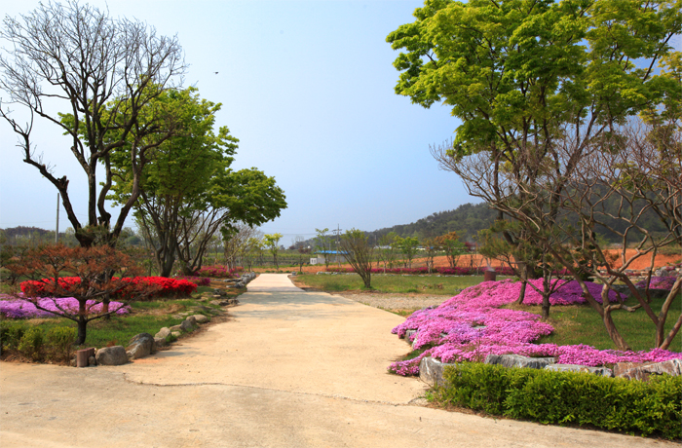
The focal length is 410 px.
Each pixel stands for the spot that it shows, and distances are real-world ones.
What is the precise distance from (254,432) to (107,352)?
3499 millimetres

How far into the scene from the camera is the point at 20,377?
530 centimetres

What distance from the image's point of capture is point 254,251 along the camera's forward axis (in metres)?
41.5

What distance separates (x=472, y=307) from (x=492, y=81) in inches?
220

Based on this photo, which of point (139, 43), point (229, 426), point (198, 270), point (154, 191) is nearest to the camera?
point (229, 426)

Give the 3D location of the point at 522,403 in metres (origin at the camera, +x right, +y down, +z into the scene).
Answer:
(1.89, 1.87, 4.30)

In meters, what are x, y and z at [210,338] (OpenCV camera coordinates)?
(-2.68, 2.36, 8.50)

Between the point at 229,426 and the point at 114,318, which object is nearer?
the point at 229,426

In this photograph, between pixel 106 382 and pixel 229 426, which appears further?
pixel 106 382

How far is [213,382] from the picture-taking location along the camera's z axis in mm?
5359

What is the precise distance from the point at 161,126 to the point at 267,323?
29.3 ft

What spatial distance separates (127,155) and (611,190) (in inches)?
687

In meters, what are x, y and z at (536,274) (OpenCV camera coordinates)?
(5.74, 1.47, 12.12)

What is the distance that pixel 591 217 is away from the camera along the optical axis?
557 centimetres

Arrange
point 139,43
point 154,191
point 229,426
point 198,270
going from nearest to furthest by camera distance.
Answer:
point 229,426 < point 139,43 < point 154,191 < point 198,270

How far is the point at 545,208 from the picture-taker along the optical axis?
11.1 meters

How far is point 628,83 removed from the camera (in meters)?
9.32

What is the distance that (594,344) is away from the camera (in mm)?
6250

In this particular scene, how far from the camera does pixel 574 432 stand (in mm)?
3910

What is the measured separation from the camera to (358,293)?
20.0 meters

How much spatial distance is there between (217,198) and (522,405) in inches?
717

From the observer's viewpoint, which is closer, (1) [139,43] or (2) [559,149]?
(2) [559,149]

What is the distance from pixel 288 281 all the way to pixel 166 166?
14775 millimetres
